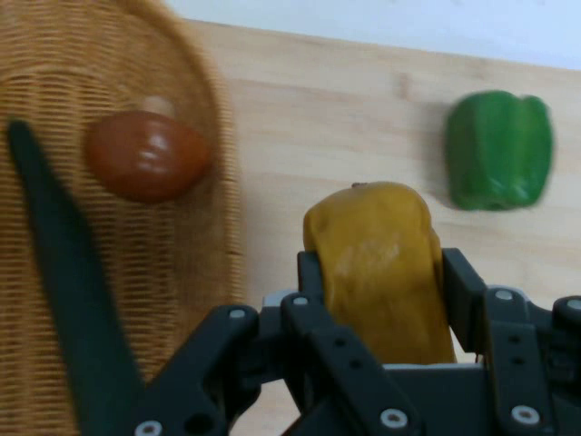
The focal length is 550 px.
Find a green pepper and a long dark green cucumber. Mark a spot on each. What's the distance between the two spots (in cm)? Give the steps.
Green pepper: pixel (499, 150), depth: about 36.8 cm
Long dark green cucumber: pixel (67, 292), depth: about 32.0 cm
Difference in the image plane: about 28.2 cm
Depth difference = 36.8 - 32.0 = 4.8 cm
Distance = sqrt(difference in the image plane^2 + depth difference^2) = sqrt(28.2^2 + 4.8^2) = 28.6 cm
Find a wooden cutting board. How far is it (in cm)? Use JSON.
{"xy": [364, 110], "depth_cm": 43.2}
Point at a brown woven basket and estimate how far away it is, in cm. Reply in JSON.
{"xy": [205, 136], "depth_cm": 36.0}
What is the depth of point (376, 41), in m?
0.449
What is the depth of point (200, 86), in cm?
36.0
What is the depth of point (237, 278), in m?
0.317
